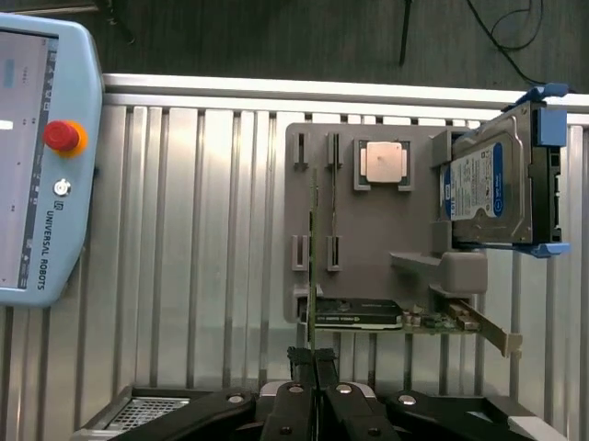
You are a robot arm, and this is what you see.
viewer distance to the graphics card at x=361, y=315 (centimeters):
31.7
camera range to the teach pendant at x=37, y=156 (centimeters):
36.5
Distance (the tray at x=369, y=248, the blue-labelled hard drive at x=488, y=185) (centimeters):
13.6
pixel x=215, y=376 depth value (centimeters):
39.2
camera range to the blue-labelled hard drive at x=488, y=185 (centimeters):
29.8
estimated depth of the tray at x=369, y=248 (centimeters):
39.2
